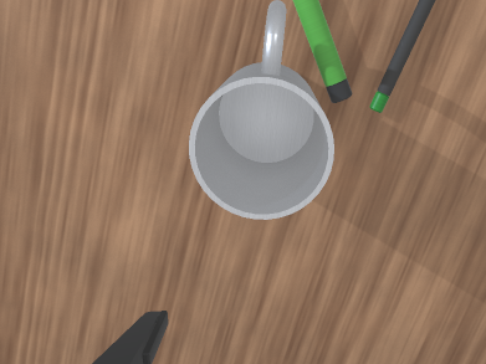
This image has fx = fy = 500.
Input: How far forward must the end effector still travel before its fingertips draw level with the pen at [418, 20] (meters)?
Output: Roughly 0.247 meters.
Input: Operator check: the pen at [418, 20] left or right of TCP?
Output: Right.
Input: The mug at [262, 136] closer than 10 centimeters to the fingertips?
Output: No.
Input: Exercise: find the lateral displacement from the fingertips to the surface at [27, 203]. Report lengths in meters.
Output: Left: 0.210 meters.
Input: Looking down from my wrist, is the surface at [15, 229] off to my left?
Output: Yes.
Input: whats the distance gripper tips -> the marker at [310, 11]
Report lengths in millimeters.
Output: Roughly 249 millimeters.
